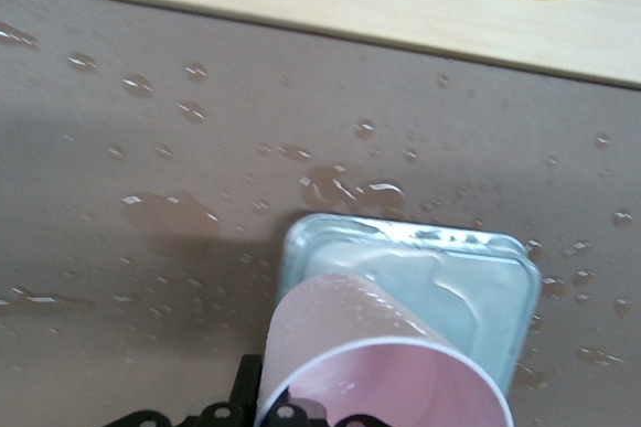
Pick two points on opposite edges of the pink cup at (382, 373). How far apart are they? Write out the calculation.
Actual size ≈ 7.8 cm
Endpoints: (265, 353), (502, 394)
Apparent size = √((502 − 265)² + (394 − 353)²) = 241 px
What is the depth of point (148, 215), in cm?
24.7
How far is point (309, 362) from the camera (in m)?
0.116
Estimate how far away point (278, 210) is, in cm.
25.3
